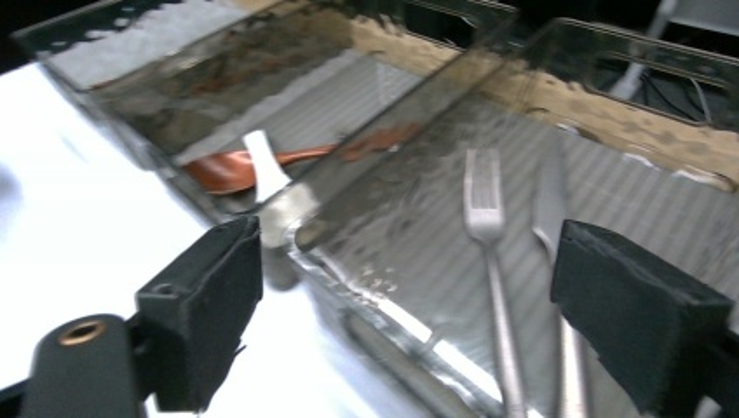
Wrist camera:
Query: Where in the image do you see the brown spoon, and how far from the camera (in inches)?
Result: (229,171), 10.9 in
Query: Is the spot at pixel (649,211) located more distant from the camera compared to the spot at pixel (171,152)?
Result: nope
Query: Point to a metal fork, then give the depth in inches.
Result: (483,204), 10.1 in
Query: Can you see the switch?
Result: nope
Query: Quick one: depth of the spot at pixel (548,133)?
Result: about 11.9 in
